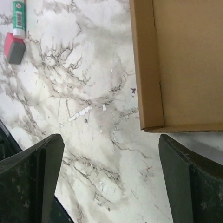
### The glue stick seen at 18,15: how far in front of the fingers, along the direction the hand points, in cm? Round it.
approx. 28 centimeters

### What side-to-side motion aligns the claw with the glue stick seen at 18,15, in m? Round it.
left by 0.17 meters

